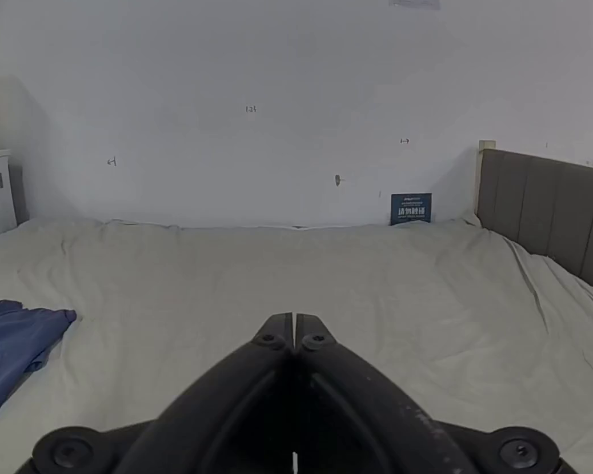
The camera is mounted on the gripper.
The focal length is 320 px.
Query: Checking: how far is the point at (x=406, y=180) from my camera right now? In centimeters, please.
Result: Around 124.9 centimeters
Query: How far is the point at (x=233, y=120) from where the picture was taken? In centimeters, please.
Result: Around 119.1 centimeters
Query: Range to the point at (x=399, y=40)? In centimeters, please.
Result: Around 106.5 centimeters
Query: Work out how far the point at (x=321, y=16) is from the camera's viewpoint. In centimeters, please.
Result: Around 104.3 centimeters
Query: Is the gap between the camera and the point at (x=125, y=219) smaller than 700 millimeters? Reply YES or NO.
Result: NO
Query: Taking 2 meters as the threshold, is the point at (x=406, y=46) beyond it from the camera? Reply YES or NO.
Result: NO
